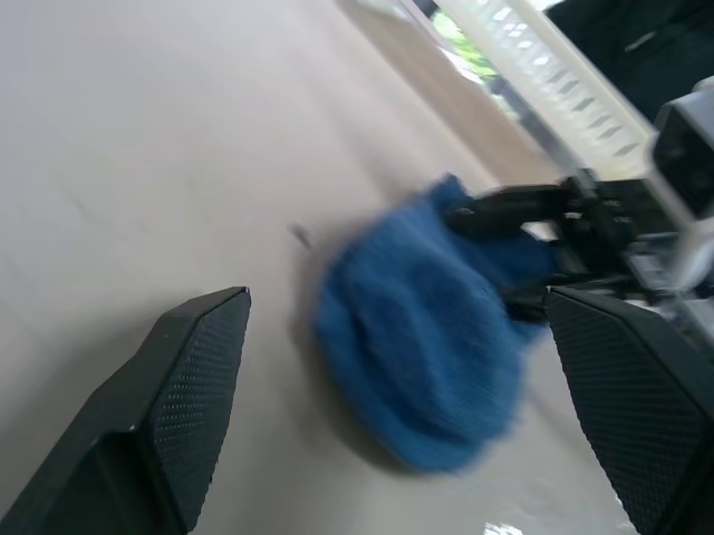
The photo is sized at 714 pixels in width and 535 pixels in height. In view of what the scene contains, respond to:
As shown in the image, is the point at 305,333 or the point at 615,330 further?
the point at 305,333

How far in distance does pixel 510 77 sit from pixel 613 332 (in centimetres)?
33.2

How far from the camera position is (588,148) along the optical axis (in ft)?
1.128

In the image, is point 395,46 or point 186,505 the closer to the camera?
point 186,505

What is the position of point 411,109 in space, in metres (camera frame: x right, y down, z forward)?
(0.037, -0.117, 0.319)

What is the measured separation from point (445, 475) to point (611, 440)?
70mm

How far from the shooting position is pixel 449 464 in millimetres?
124

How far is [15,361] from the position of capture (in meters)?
0.076

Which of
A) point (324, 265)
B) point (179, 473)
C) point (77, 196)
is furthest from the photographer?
point (324, 265)

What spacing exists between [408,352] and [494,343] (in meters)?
0.028

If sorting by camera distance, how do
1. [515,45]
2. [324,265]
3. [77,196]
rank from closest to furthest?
[77,196] → [324,265] → [515,45]

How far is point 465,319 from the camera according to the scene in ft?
0.431

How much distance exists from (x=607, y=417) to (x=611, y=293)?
0.140 meters

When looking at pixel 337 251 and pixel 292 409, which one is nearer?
pixel 292 409

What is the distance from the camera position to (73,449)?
54 mm

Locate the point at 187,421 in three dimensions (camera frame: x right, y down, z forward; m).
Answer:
(-0.027, 0.024, 0.068)

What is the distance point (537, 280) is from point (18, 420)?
20.4cm

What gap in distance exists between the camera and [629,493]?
2.75 inches

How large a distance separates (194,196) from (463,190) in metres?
0.151

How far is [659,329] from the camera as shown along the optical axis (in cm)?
7.1

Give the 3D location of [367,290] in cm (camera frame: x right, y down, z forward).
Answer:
(0.2, 0.6, 13.0)

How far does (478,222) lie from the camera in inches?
8.65

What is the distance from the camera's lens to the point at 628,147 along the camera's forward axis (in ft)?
1.070
